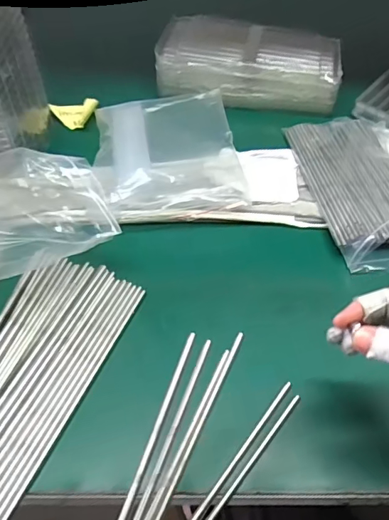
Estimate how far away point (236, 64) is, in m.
0.73
